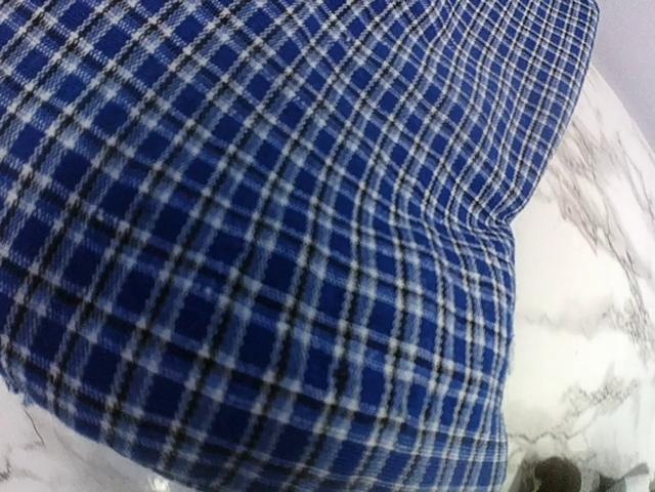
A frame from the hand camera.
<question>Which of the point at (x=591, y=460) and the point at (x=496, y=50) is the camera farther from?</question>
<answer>point at (x=591, y=460)</answer>
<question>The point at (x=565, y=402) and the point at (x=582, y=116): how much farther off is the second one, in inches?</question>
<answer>2.1</answer>
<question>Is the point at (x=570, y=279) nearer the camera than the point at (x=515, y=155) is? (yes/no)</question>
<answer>no</answer>
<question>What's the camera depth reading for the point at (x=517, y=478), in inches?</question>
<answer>5.6</answer>
